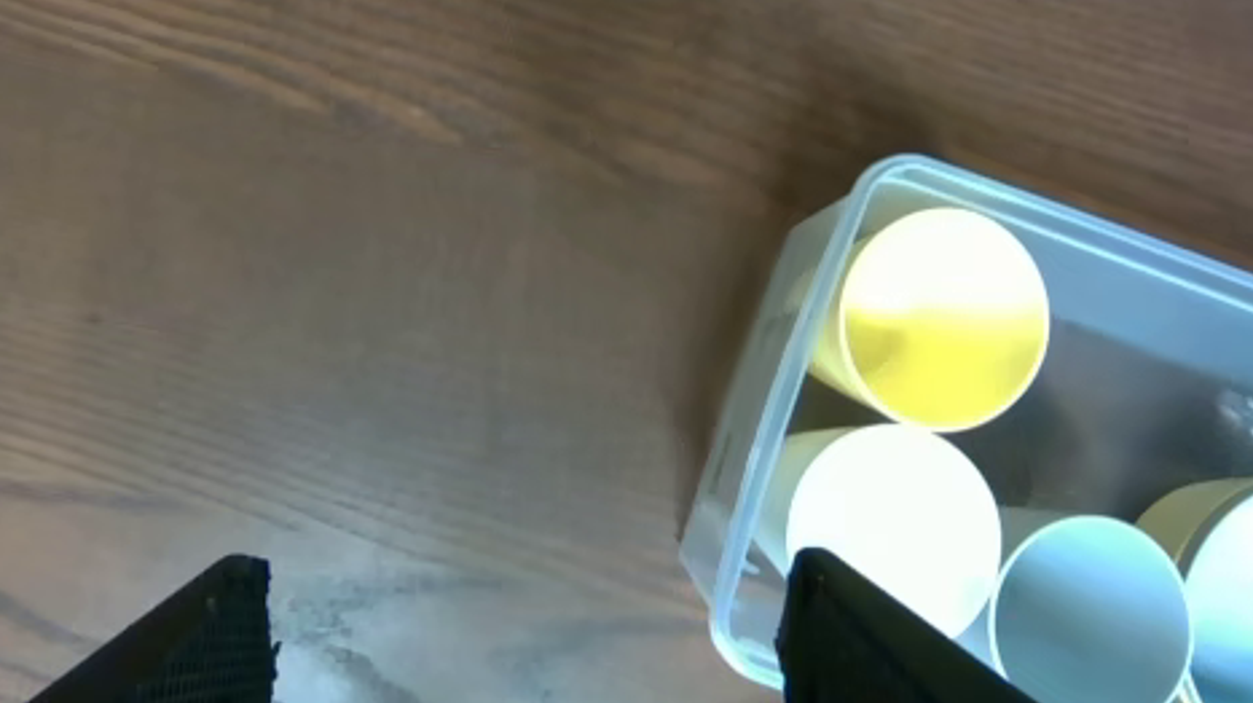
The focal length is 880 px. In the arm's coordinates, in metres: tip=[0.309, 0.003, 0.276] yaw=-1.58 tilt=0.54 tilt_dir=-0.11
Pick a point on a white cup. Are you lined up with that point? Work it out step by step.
White cup: pixel (1082, 631)
Where the gripper would land: (463, 418)
Offset right in the image ≈ 0.237 m
Offset up in the image ≈ -0.076 m
Image right, in the arm's axes = (cos(yaw), sin(yaw)) = (cos(-1.58), sin(-1.58)) = (-0.009, -1.000)
Image up, in the arm's axes = (-sin(yaw), cos(yaw)) = (1.000, -0.009)
Move = offset right * image right + offset up * image up = 0.237 * (-0.009, -1.000) + (-0.076) * (1.000, -0.009) = (-0.078, -0.236) m
Target = tip + move = (0.309, 0.003) + (-0.078, -0.236) = (0.231, -0.233) m
Length of the move = sqrt((-0.078)^2 + (-0.236)^2) = 0.249 m
Lined up (within 0.02 m)? 0.249 >= 0.02, so no
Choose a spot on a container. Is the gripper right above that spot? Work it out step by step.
Container: pixel (1179, 331)
Where the gripper would land: (463, 418)
Offset right in the image ≈ 0.292 m
Offset up in the image ≈ 0.040 m
Image right, in the arm's axes = (cos(yaw), sin(yaw)) = (cos(-1.58), sin(-1.58)) = (-0.009, -1.000)
Image up, in the arm's axes = (-sin(yaw), cos(yaw)) = (1.000, -0.009)
Move = offset right * image right + offset up * image up = 0.292 * (-0.009, -1.000) + 0.040 * (1.000, -0.009) = (0.037, -0.292) m
Target = tip + move = (0.309, 0.003) + (0.037, -0.292) = (0.346, -0.289) m
Length of the move = sqrt(0.037^2 + (-0.292)^2) = 0.294 m
Lined up (within 0.02 m)? 0.294 >= 0.02, so no
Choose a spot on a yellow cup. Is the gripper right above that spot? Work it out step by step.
Yellow cup: pixel (935, 336)
Where the gripper would land: (463, 418)
Offset right in the image ≈ 0.176 m
Offset up in the image ≈ 0.036 m
Image right, in the arm's axes = (cos(yaw), sin(yaw)) = (cos(-1.58), sin(-1.58)) = (-0.009, -1.000)
Image up, in the arm's axes = (-sin(yaw), cos(yaw)) = (1.000, -0.009)
Move = offset right * image right + offset up * image up = 0.176 * (-0.009, -1.000) + 0.036 * (1.000, -0.009) = (0.034, -0.176) m
Target = tip + move = (0.309, 0.003) + (0.034, -0.176) = (0.343, -0.173) m
Length of the move = sqrt(0.034^2 + (-0.176)^2) = 0.179 m
Lined up (within 0.02 m)? 0.179 >= 0.02, so no
